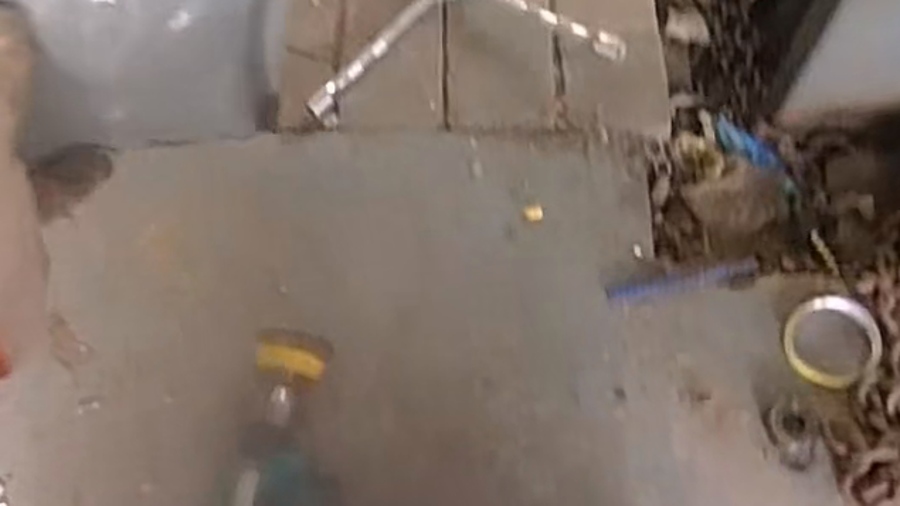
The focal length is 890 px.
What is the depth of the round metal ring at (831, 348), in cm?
81.0
